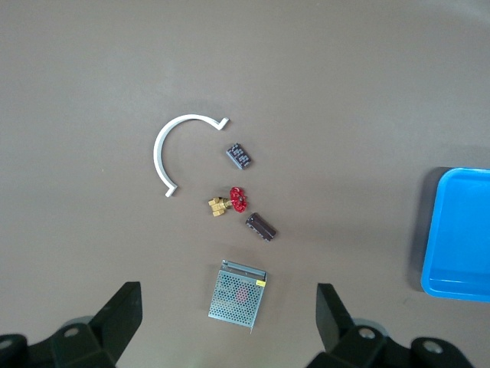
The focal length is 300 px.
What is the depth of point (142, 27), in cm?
58.2
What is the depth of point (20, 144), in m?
0.63
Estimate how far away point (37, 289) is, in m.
0.68
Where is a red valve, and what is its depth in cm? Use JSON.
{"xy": [237, 195], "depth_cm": 58.1}
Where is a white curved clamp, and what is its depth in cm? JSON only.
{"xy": [158, 143], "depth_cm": 59.4}
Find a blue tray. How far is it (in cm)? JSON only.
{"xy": [456, 264], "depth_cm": 61.2}
